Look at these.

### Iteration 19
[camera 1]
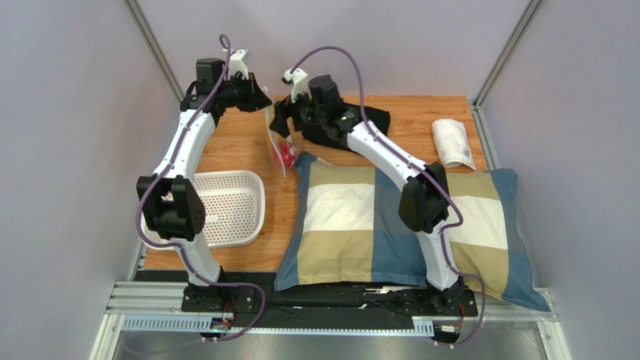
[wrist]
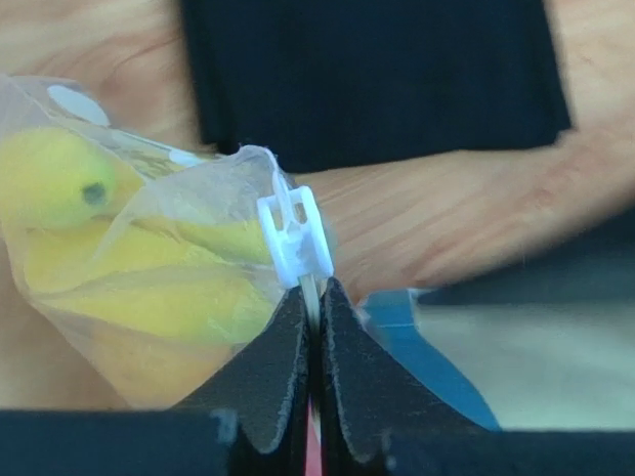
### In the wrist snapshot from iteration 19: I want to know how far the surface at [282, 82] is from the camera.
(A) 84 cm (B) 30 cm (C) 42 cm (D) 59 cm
C

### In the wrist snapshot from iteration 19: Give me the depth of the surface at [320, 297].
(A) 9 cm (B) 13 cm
B


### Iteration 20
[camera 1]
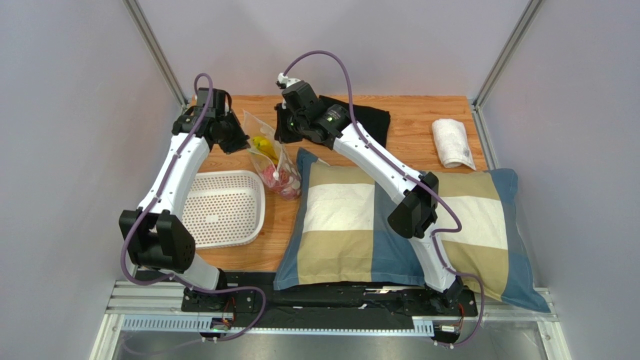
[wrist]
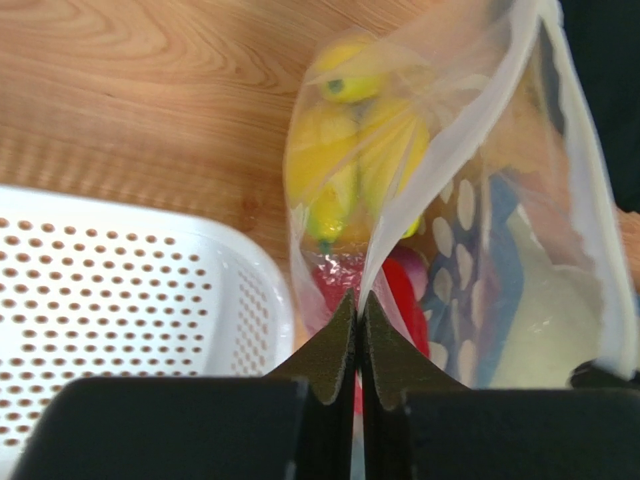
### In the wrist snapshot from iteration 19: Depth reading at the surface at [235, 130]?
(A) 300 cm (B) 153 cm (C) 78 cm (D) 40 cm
D

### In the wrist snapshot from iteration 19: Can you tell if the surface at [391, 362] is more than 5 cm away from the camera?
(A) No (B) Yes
B

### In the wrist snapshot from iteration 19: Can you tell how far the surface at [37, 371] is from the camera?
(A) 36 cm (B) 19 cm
A

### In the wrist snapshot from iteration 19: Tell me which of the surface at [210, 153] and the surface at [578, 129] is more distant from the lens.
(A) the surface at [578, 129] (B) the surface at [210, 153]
A

